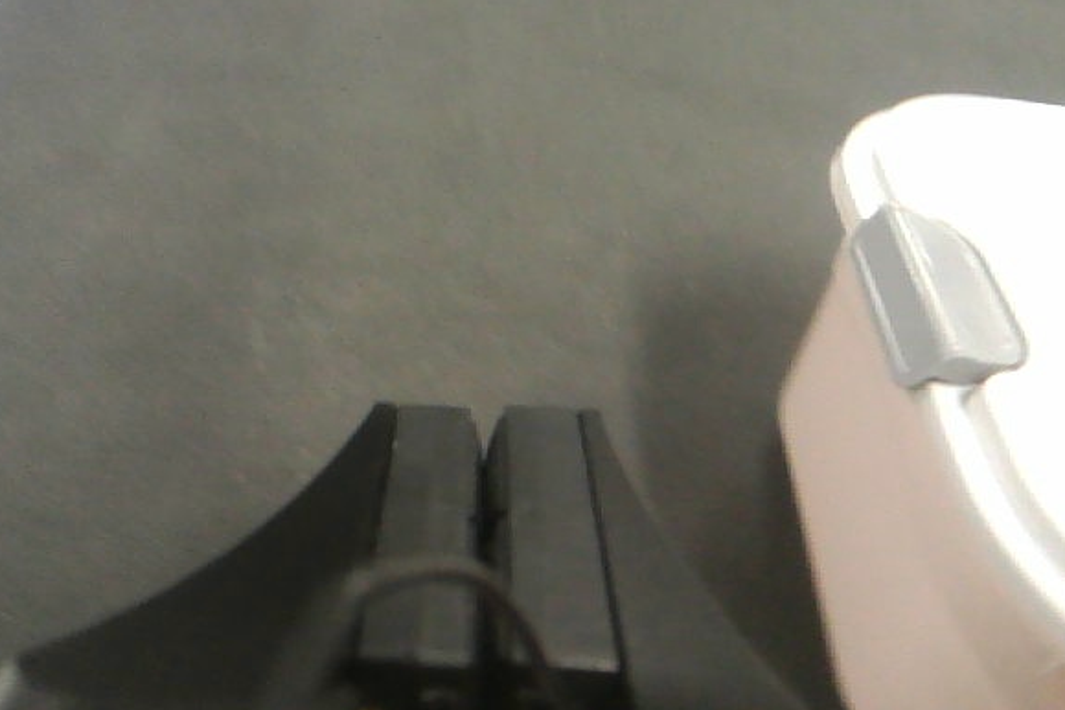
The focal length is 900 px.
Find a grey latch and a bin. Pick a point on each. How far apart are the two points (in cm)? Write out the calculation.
Grey latch: at (933, 300), depth ≈ 25.9 cm
Bin: at (929, 574), depth ≈ 26.6 cm
Gap in the image plane ≈ 8.0 cm
Depth gap = 26.6 - 25.9 = 0.7 cm
Straight-line distance = sqrt(gap in the image plane^2 + depth gap^2) = sqrt(8.0^2 + 0.7^2) = 8.0 cm
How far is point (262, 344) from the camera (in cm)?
41.6
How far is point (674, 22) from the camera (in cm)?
71.3
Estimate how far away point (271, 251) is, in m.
0.465
